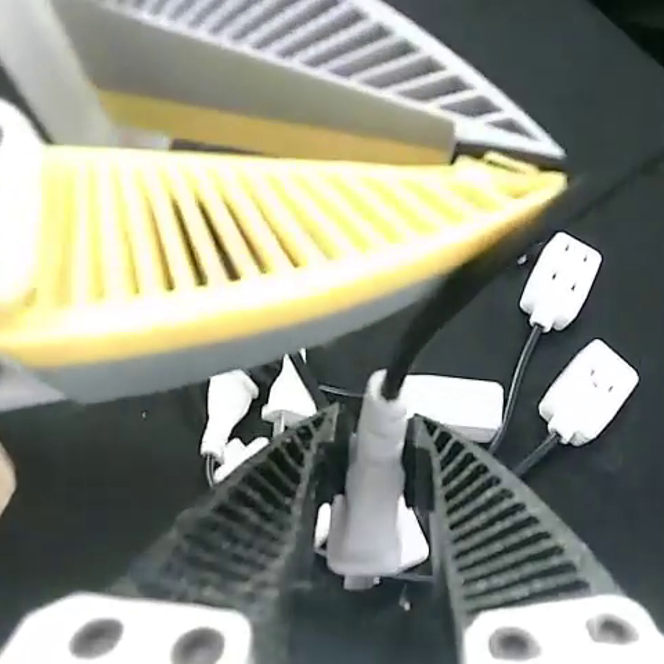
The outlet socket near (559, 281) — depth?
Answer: Roughly 33.4 cm.
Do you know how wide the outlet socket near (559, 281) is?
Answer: Somewhere near 3.2 cm.
